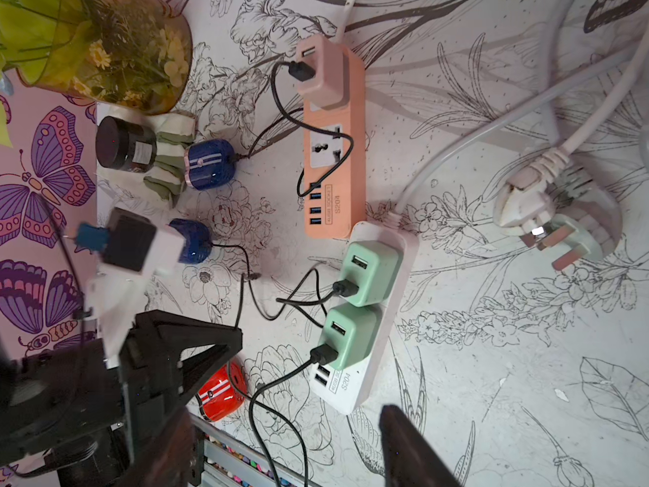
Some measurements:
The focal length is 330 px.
**Question:** Would the tool's pointing direction hit within 20 millimeters of the orange power strip at (334, 205)? True or false?
**Answer:** False

**Question:** Would the hand remain short of the green adapter at (347, 334) following a 70 millimeters forward move along its axis? True or false?
**Answer:** True

**Question:** How much reach is still needed along the approach axis to get level with the white power strip at (347, 387) (millimetres)?
**Answer:** 144 millimeters

**Question:** How far off is the orange power strip at (334, 205) from whoever took this picture (millimetres)?
**Answer:** 297 millimeters

**Question:** In the left-right direction, how far is the green adapter at (347, 334) from the fingers (millimetres)?
**Answer:** 44 millimeters to the right

